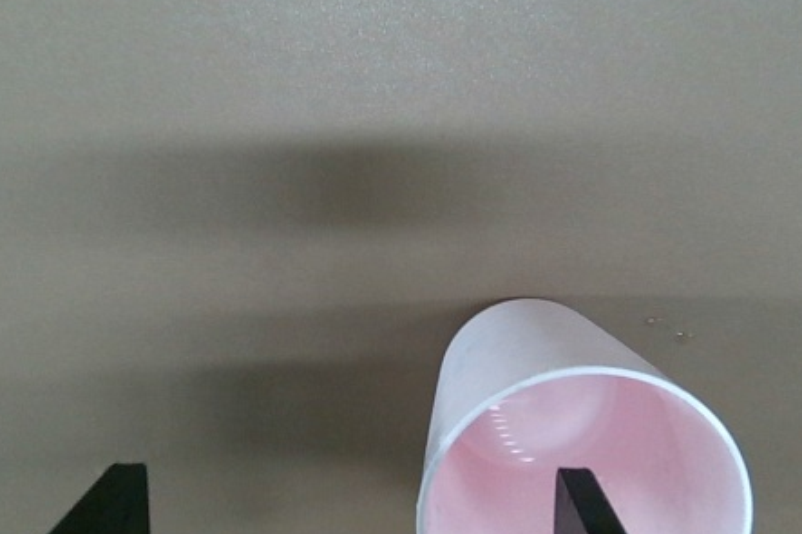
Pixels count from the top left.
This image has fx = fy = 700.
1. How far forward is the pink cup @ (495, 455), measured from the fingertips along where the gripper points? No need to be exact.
Close to 7 centimetres.
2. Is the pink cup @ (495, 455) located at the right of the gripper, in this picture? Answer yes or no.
Yes.
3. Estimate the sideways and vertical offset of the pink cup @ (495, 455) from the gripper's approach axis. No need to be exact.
Go 4 centimetres to the right and 2 centimetres down.
